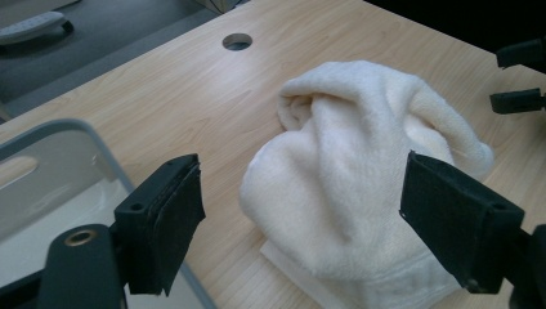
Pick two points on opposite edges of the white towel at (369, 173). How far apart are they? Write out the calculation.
Actual size ≈ 18.1 cm
Endpoints: (331, 289), (403, 73)
Size in the image = √((403 − 331)² + (289 − 73)²) = 228 px
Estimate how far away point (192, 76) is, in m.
0.401
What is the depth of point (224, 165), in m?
0.313
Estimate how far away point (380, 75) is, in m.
0.190
